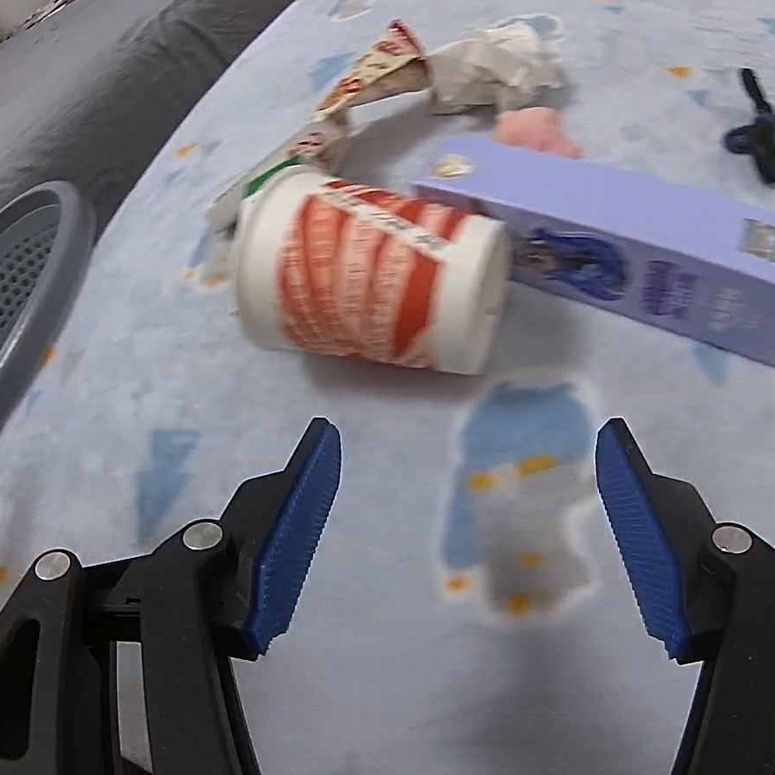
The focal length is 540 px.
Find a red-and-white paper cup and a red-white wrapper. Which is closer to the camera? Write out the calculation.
Red-and-white paper cup: pixel (378, 282), depth ≈ 16.2 cm
Red-white wrapper: pixel (378, 73), depth ≈ 26.5 cm
Compare the depths: 16.2 < 26.5
Answer: red-and-white paper cup
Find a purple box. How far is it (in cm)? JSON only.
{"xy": [640, 248], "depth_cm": 16.7}
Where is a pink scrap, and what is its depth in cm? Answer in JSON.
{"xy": [535, 130], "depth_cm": 22.2}
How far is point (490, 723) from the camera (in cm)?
12.6
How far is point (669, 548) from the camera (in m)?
0.075
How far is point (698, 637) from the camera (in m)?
0.060
